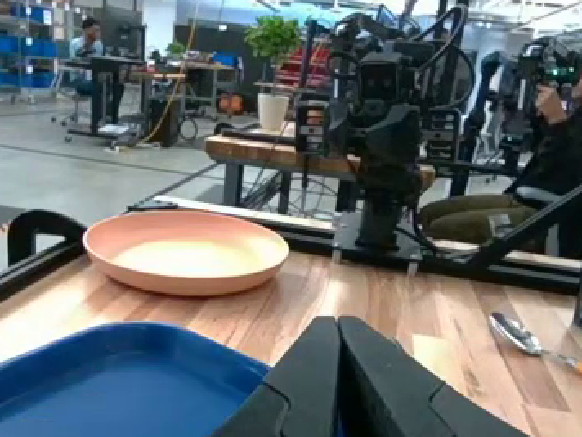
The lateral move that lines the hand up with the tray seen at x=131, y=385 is 140 millimetres left.
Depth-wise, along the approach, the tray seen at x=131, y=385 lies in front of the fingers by 262 millimetres.
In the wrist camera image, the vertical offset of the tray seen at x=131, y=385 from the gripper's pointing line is 189 millimetres down.
